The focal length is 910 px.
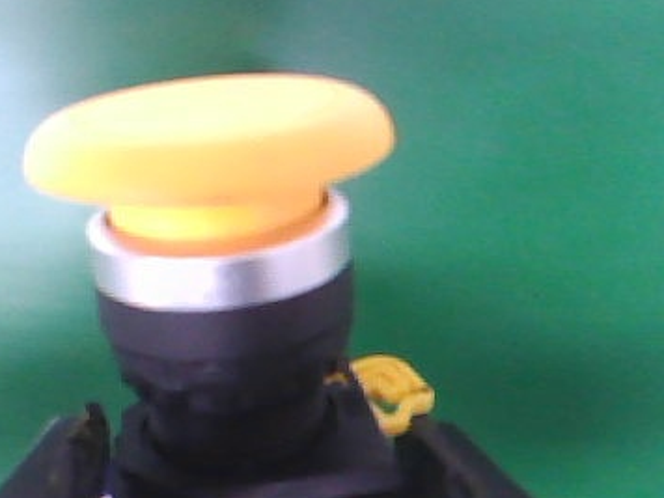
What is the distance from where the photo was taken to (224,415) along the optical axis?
0.103 m

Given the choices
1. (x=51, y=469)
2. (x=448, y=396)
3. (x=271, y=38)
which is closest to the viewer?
(x=51, y=469)

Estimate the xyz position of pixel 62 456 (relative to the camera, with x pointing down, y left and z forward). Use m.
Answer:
(0.023, 0.030, 0.100)

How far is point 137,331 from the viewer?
101mm

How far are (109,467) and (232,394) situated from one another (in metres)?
0.021

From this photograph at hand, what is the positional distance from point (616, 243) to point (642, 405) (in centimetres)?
3.5

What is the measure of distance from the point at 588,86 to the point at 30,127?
0.337 feet

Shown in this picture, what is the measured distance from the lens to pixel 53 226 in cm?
16.5

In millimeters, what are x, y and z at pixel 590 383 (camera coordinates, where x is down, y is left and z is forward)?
(27, -52, 190)

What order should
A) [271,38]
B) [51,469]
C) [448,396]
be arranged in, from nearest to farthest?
[51,469]
[271,38]
[448,396]

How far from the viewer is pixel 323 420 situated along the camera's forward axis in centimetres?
11.4

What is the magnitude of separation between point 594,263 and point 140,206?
0.111 m

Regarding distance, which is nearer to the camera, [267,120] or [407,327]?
[267,120]

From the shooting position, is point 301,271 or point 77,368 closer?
point 301,271

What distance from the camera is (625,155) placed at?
0.181 metres

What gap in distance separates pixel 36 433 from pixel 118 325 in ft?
0.269

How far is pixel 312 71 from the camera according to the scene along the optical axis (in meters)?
0.167

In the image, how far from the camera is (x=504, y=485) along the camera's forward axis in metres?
0.099

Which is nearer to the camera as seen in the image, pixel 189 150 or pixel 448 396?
pixel 189 150

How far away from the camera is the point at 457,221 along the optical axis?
178 mm

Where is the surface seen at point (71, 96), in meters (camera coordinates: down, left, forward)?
(-0.027, 0.046, 0.161)

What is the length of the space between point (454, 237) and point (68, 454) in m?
0.098

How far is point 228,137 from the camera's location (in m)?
0.101
